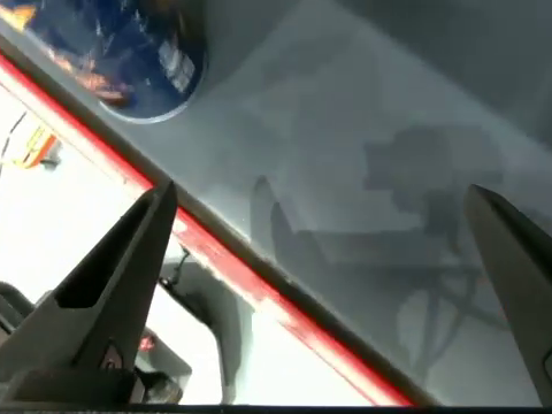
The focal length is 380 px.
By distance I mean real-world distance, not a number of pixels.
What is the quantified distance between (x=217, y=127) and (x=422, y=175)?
12.3 centimetres

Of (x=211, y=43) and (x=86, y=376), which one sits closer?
(x=86, y=376)

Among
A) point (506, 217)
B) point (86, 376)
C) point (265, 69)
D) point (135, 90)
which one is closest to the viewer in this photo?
point (86, 376)

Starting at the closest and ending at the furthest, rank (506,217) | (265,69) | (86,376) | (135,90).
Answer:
(86,376) < (506,217) < (135,90) < (265,69)

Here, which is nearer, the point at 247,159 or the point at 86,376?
the point at 86,376

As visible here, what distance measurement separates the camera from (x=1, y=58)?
240mm

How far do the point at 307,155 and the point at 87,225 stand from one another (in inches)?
44.30

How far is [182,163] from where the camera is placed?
222 millimetres

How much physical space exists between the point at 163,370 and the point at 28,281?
1.761 feet

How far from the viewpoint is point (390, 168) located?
21.4cm

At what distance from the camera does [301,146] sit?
0.220m

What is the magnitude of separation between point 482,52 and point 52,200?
126.6cm

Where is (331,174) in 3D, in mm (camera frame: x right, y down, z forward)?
(33, -19, 216)

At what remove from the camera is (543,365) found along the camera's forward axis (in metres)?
0.080

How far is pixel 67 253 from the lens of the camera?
1185 millimetres

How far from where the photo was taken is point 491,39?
222 mm

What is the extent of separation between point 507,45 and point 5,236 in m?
1.406

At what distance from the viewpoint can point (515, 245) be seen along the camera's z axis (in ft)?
0.301

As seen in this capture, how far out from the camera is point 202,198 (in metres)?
0.218

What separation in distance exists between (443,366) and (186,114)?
204 millimetres

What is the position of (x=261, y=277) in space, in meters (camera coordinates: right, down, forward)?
(-0.008, 0.040, 0.210)

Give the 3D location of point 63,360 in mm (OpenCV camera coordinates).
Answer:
(-37, 27, 66)
